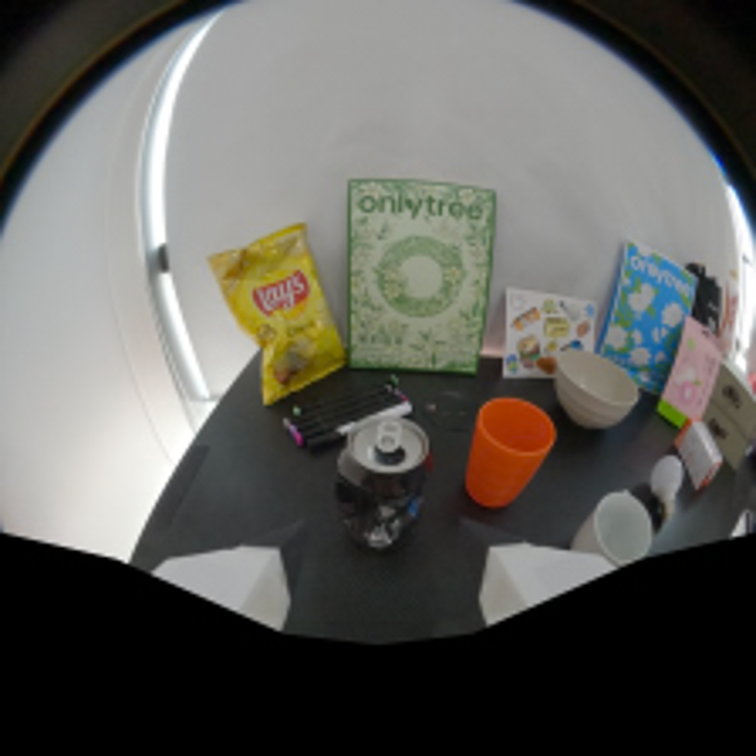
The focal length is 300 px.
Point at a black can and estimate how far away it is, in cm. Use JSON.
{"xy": [383, 487], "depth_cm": 17.6}
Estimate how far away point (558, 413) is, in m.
0.382
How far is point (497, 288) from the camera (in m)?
0.442
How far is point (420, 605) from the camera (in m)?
0.181
